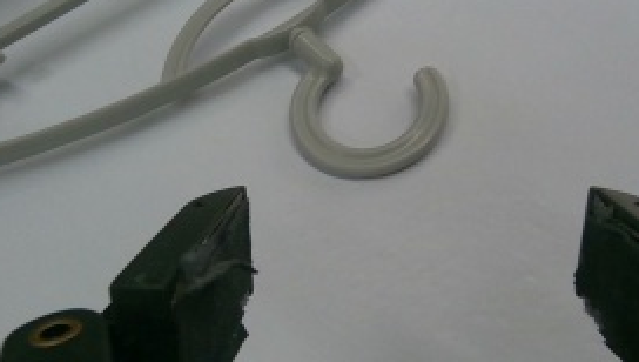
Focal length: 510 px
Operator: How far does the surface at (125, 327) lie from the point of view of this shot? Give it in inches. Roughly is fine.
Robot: 3 in
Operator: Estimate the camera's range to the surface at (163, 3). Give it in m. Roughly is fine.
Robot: 0.29 m
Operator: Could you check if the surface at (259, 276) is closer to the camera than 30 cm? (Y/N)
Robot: Y
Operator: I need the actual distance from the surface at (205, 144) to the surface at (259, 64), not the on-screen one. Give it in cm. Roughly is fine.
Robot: 5 cm
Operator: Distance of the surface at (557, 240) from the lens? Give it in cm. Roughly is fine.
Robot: 17 cm
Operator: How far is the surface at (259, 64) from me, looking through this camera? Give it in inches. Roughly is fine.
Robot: 10 in
